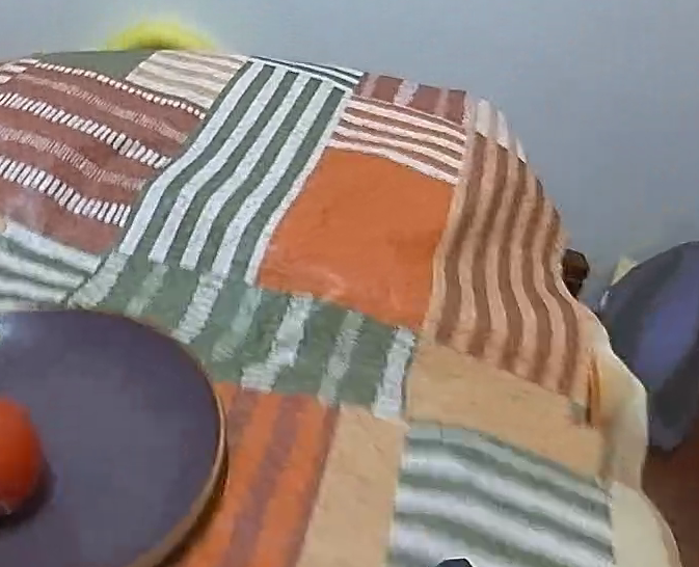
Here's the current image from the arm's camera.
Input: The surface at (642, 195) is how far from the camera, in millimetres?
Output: Its depth is about 1361 millimetres.
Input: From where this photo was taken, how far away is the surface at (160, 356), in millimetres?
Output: It's roughly 304 millimetres from the lens.
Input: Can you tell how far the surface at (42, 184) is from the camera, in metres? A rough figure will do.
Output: Its depth is about 0.44 metres.
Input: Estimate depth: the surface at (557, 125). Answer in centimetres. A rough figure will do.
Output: It's 129 centimetres away.
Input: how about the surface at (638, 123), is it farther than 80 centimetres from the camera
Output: Yes
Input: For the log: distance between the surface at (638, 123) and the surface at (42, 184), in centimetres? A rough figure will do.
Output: Straight line: 123 centimetres.
